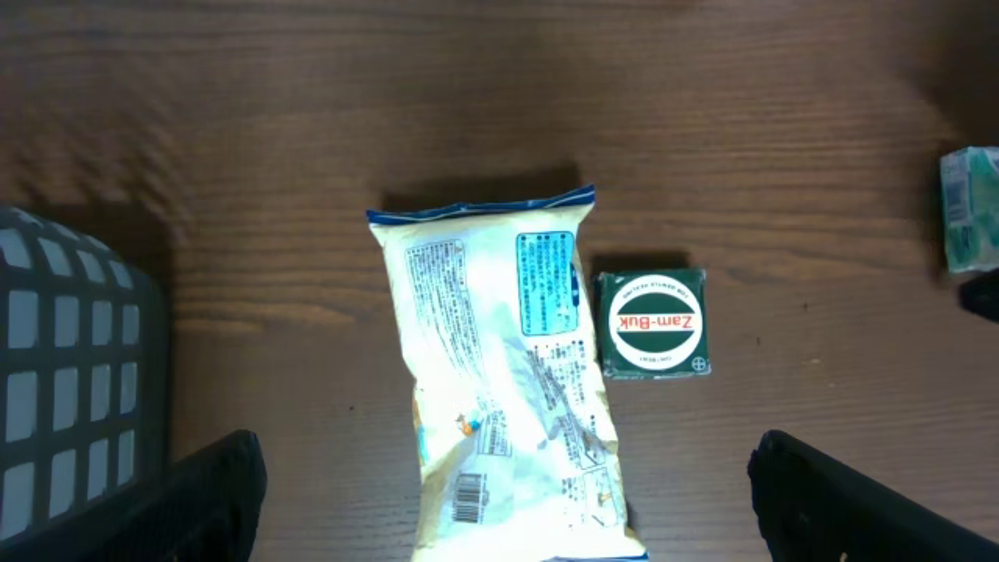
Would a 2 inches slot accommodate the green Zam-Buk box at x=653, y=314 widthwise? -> Nope
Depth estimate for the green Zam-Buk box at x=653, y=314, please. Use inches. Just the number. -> 11.7
